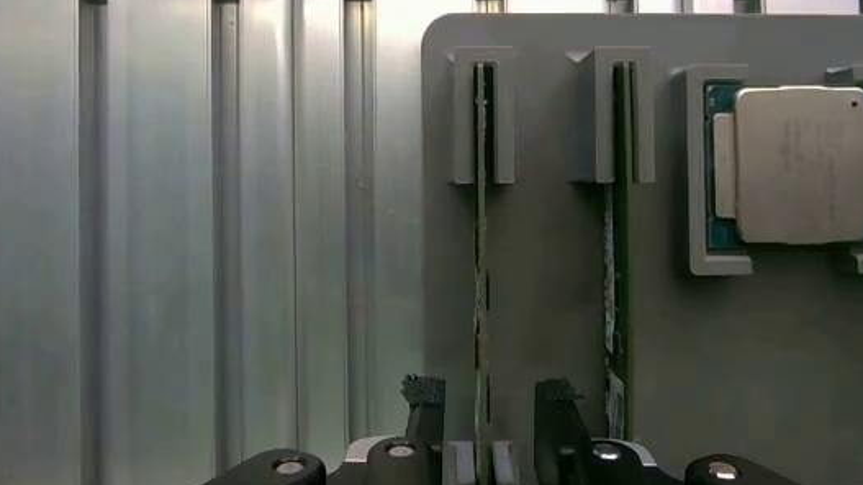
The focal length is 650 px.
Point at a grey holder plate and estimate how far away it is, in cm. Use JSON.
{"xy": [559, 297], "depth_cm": 18.5}
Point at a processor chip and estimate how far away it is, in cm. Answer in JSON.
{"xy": [803, 166], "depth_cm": 17.5}
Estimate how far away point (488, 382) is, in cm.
18.0
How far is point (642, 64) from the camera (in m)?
0.165
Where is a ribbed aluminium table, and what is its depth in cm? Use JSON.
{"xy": [135, 249], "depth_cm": 19.0}
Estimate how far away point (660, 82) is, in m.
0.188
